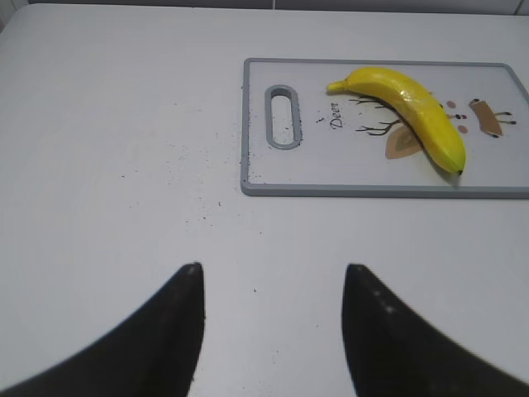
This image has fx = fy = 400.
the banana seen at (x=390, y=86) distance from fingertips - 40.9 cm
